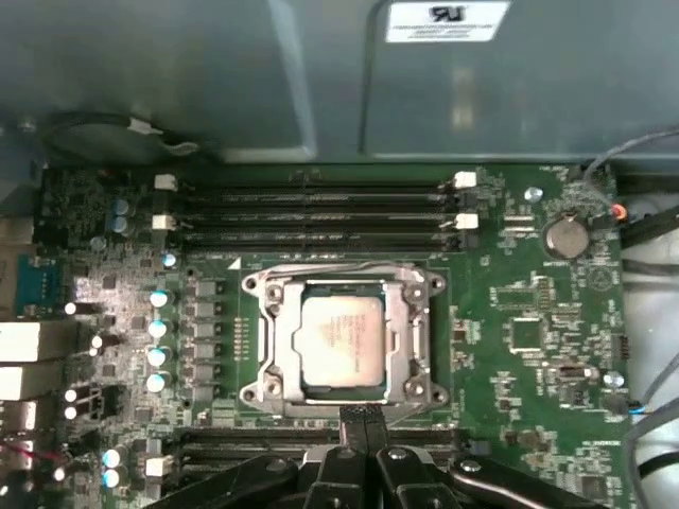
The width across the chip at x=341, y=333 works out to 4.3 cm.
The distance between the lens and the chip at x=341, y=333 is 20.4 cm.
